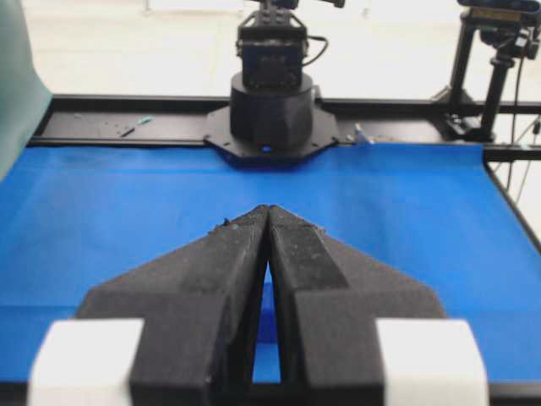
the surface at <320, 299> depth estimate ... 3.4 in
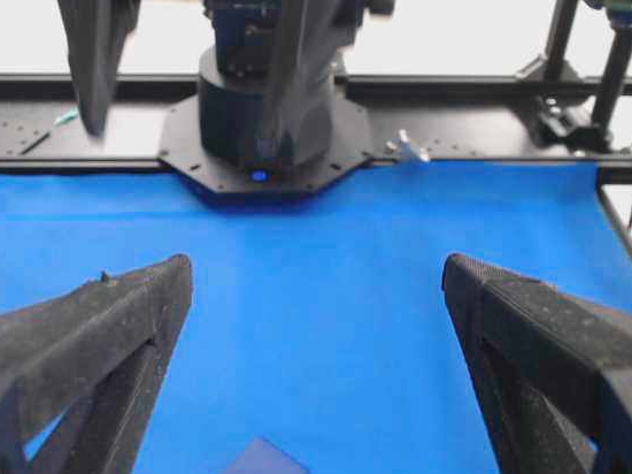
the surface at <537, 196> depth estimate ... 26.3 in
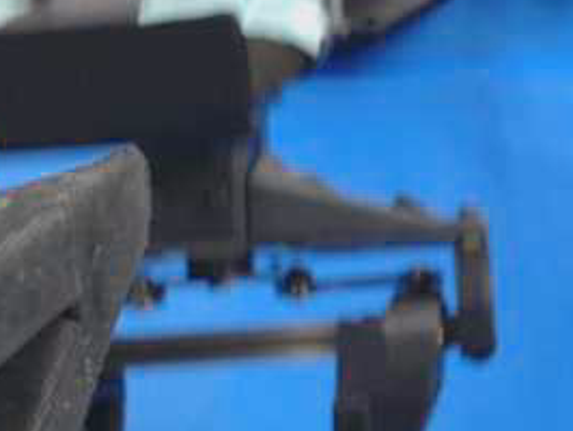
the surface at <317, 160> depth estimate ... 23.5 in
